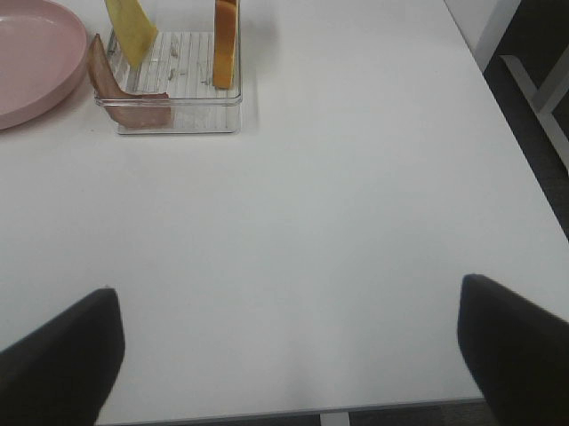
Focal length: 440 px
Can you estimate how far pixel (64, 198) is from pixel (452, 271), in m?
0.34 m
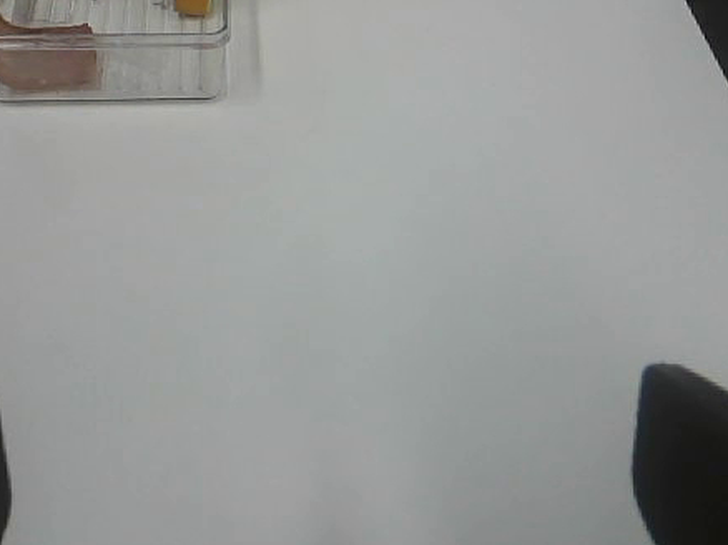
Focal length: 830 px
Can you estimate how far pixel (334, 512) is from pixel (172, 170), in m?
0.19 m
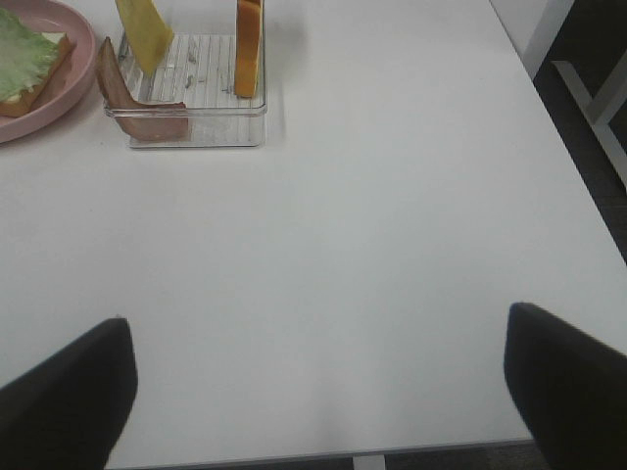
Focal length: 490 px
Can you estimate how far pixel (138, 63) is from pixel (150, 358), in m?
0.29 m
